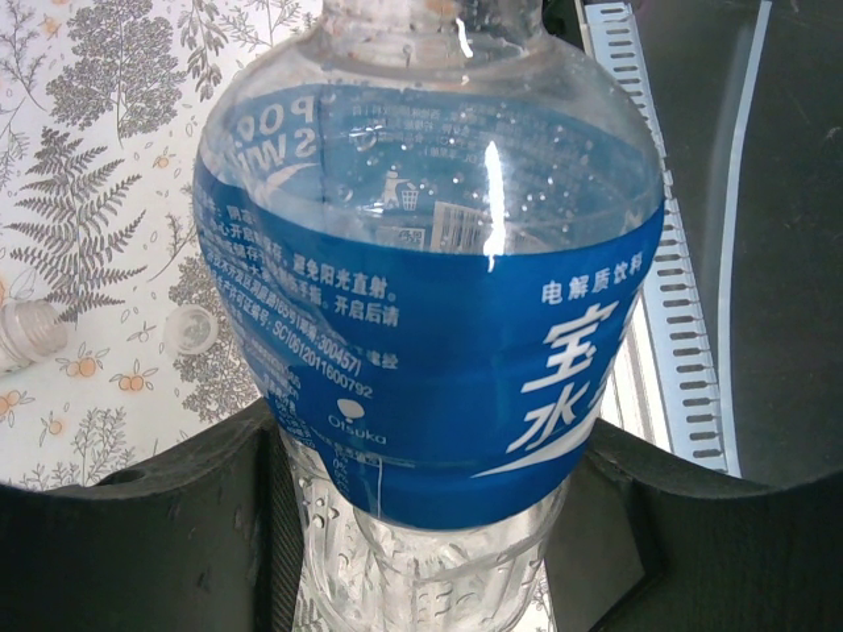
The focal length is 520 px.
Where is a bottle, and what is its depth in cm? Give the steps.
Pixel: (33, 335)
Opposite edges: (33, 300), (33, 362)
Size in pixels = 362 - 300 = 62 px
True size ~ 3.9 cm
Depth = focal length * true size / size in pixels = 520 * 3.9 / 62 = 32.7 cm
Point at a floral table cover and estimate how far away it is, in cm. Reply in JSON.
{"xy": [112, 84], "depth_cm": 39.7}
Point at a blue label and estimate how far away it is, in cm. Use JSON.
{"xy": [440, 362], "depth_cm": 5.6}
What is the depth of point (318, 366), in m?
0.06
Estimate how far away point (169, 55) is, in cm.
40.2
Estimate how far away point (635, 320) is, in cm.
34.7
